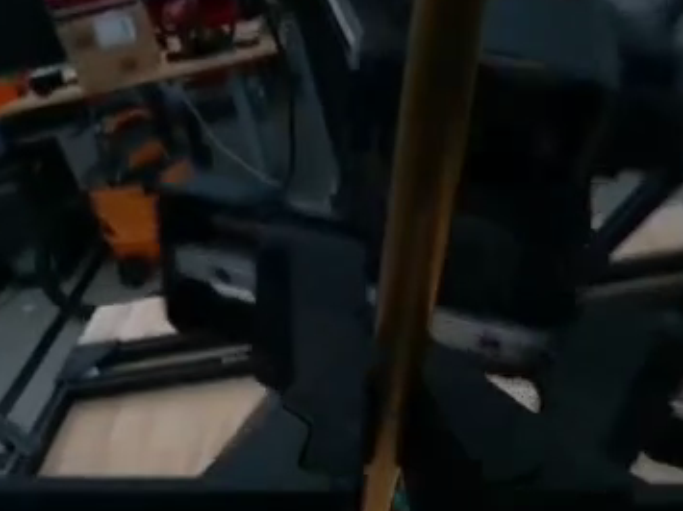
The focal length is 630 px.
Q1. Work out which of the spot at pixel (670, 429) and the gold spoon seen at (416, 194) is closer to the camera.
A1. the gold spoon seen at (416, 194)

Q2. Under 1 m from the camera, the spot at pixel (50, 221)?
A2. no

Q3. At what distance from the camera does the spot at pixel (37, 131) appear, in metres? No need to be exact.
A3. 2.8 m

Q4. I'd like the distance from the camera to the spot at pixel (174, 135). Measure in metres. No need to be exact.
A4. 2.6 m

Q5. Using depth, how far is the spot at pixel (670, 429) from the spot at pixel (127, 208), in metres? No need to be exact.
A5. 2.5 m

